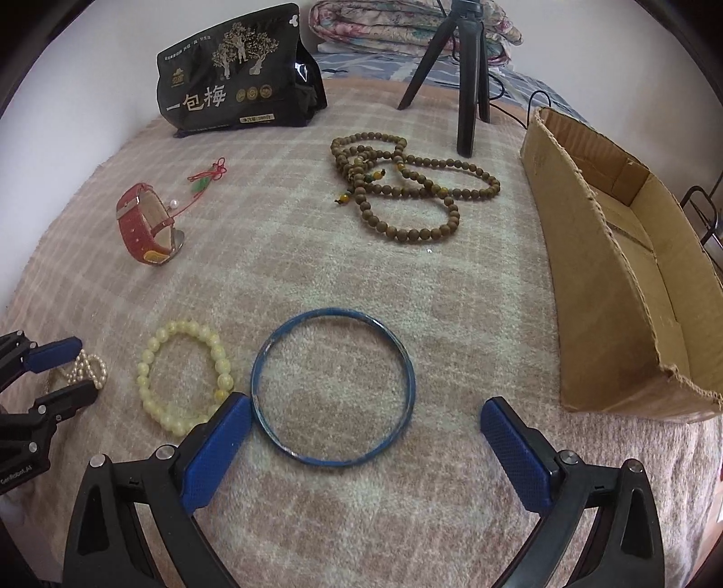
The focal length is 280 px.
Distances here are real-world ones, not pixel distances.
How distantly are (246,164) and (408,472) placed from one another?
0.255 m

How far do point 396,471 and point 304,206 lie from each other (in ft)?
0.527

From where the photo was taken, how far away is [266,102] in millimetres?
224

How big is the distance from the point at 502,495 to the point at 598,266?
10.4cm

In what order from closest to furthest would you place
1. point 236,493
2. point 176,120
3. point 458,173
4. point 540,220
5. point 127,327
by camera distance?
point 236,493
point 127,327
point 540,220
point 458,173
point 176,120

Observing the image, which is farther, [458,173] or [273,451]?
[458,173]

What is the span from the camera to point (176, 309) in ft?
0.438

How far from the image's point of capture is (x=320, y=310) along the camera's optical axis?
129 mm

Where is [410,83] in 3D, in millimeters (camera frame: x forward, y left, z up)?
(251, -58, 282)

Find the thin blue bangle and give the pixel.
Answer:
(332, 387)

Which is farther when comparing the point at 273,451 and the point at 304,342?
the point at 304,342

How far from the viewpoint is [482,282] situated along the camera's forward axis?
5.45 inches

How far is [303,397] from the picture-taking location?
0.112 meters

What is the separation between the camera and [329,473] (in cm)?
9.7

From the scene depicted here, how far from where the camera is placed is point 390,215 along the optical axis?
0.165m

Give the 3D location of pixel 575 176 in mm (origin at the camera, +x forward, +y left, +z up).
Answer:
(98, -108, 70)

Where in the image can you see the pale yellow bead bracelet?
(185,371)

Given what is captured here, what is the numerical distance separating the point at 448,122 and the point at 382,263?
24.1 cm

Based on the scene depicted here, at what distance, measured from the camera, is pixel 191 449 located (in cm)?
6.6

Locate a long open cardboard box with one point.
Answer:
(633,281)
